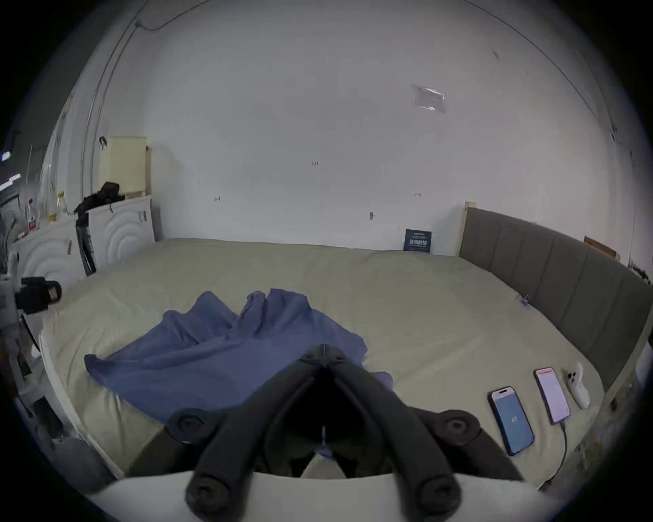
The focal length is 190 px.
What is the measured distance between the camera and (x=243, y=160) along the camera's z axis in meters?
1.003

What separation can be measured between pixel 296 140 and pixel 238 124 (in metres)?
0.405

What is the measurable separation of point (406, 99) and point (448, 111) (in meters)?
0.289

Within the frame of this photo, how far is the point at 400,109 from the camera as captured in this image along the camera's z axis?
844mm

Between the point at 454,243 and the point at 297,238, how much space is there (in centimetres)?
101.6

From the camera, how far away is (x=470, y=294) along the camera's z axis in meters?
0.548

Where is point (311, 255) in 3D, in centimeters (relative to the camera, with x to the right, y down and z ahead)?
(-7.4, -3.0, 90.9)

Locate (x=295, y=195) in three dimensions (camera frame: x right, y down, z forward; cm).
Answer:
(-18.2, -38.1, 106.6)

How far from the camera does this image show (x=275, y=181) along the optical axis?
1043mm

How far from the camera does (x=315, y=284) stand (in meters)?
0.623

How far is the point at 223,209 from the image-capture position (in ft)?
3.666

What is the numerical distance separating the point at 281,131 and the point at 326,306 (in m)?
1.003

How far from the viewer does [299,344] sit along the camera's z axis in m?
0.352

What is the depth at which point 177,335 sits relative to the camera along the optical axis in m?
0.326

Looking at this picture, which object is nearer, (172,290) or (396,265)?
(172,290)

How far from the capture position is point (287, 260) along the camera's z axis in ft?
2.727

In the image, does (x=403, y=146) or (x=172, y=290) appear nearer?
(x=172, y=290)

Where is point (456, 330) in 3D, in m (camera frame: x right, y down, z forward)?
(0.328, 0.176, 0.398)

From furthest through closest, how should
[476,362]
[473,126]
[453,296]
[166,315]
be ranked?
1. [473,126]
2. [453,296]
3. [166,315]
4. [476,362]

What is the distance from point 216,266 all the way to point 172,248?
52.3cm

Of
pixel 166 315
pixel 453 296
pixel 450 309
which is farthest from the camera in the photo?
pixel 453 296

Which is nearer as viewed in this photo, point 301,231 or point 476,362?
point 476,362

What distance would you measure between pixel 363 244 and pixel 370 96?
90.2 centimetres
